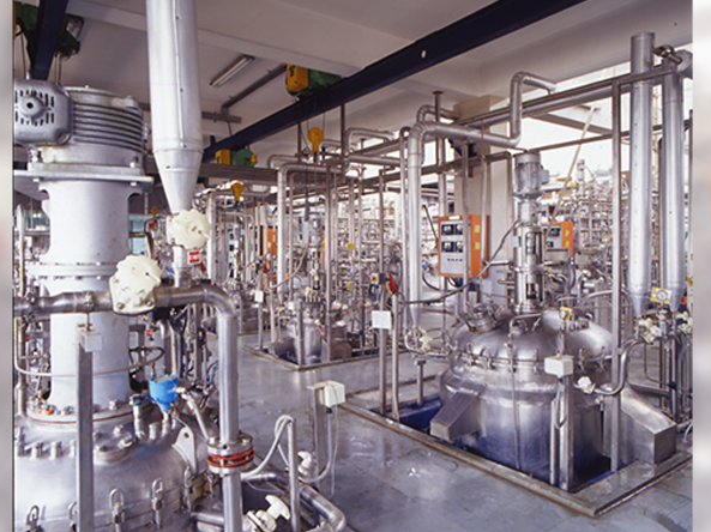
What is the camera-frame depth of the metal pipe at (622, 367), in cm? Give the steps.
Opposite edges: (642, 340), (602, 395)
True span parallel to the image plane ≈ 42.9 cm
Span in the image = √((642 - 602)² + (395 - 340)²) = 68 px
Focal length ≈ 520 px
Depth = focal length × true span / span in the image = 520 × 42.9 / 68 = 328.1 cm
